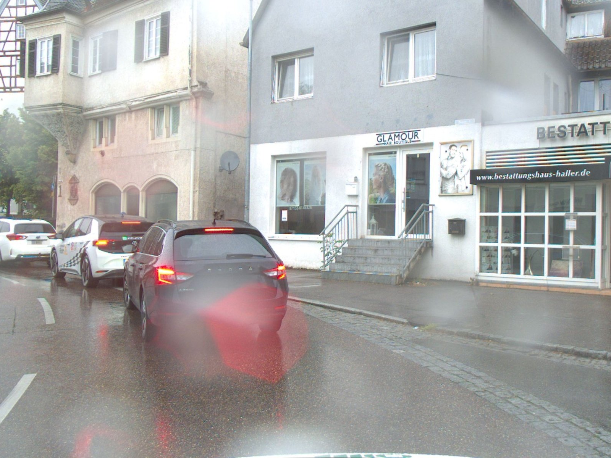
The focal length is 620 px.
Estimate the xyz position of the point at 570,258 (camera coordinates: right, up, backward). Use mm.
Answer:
(5699, -608, -13036)

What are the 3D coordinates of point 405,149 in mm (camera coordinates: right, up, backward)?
(2622, 1989, -16041)

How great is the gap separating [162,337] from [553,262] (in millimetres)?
9844

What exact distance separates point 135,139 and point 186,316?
58.3ft

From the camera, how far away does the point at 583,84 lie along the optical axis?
22.3 m

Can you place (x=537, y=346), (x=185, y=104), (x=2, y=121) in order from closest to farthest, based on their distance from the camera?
1. (x=537, y=346)
2. (x=185, y=104)
3. (x=2, y=121)

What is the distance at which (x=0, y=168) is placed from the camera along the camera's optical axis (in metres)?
41.9

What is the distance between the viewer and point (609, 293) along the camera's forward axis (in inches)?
486

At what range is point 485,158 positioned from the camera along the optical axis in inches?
574

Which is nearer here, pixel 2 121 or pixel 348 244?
pixel 348 244

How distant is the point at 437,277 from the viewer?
15.2 m

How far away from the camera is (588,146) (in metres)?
13.2

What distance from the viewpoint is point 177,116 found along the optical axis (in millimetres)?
22249

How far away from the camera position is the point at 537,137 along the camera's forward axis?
1377 cm

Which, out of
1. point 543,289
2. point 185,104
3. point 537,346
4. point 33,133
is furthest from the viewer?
point 33,133

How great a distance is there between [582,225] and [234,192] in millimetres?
12639

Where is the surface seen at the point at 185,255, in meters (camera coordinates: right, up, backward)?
(-1.38, -0.30, -7.18)

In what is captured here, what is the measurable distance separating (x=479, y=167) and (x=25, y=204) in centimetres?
3711

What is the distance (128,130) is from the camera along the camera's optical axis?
941 inches

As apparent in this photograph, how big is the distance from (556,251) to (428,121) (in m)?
4.38

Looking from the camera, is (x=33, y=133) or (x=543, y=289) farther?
(x=33, y=133)

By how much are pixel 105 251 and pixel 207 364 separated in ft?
23.2

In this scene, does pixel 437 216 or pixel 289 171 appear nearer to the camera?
pixel 437 216
